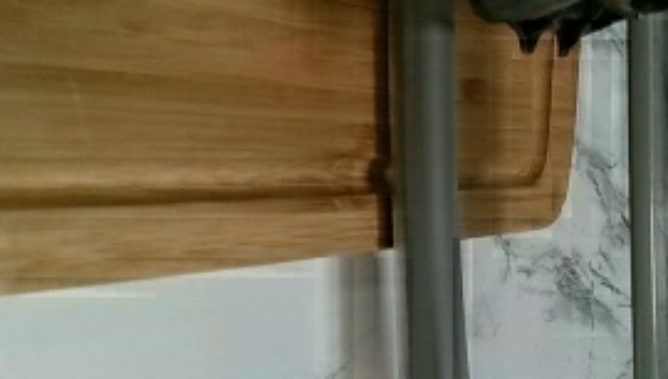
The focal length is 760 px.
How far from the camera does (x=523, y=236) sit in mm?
268

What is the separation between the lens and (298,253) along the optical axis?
0.181m

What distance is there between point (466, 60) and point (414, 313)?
77 mm

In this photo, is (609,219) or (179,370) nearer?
(179,370)

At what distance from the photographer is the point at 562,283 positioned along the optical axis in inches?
11.20

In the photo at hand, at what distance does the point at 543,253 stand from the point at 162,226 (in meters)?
0.163

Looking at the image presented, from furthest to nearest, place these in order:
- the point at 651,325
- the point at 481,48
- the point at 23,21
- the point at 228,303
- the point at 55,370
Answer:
the point at 651,325
the point at 481,48
the point at 228,303
the point at 55,370
the point at 23,21

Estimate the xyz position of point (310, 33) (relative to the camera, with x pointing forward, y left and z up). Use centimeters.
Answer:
(18.2, 0.6, 3.7)

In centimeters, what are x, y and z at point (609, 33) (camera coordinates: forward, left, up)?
(30.6, -11.4, 6.5)

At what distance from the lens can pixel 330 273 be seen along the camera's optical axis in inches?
8.27

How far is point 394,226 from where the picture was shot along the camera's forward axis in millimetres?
195

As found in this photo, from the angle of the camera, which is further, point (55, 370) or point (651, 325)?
point (651, 325)

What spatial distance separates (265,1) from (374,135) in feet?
0.144

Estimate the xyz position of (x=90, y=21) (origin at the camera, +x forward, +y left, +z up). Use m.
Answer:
(0.149, 0.046, 0.032)

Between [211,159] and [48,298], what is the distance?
43mm

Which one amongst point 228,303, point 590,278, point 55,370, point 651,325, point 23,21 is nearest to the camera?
point 23,21

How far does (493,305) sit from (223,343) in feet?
0.346

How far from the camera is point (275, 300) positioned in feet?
0.653

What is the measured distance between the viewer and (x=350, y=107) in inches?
7.49

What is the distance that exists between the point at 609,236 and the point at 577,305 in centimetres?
3.6

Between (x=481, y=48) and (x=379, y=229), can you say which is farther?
(x=481, y=48)

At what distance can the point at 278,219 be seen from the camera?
0.581ft

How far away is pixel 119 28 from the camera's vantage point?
0.502 ft
